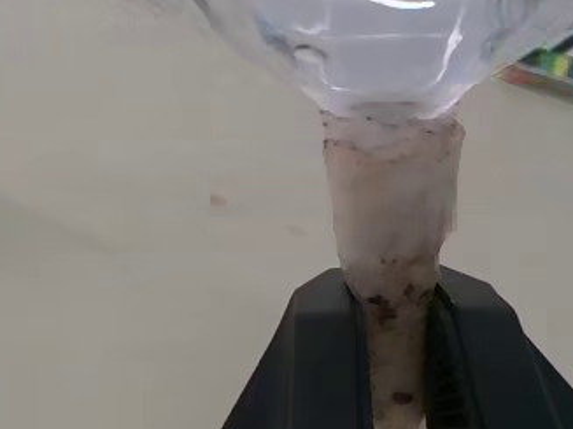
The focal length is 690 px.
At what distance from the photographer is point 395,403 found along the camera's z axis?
0.295 ft

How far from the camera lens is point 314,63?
0.269 feet

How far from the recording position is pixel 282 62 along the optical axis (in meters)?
0.084

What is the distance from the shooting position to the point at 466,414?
0.067 meters

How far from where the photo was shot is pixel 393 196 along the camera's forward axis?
0.078 metres

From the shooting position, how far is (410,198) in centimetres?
7.8

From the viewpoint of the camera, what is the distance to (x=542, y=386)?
7.0 cm

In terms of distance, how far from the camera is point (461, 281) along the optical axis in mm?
86
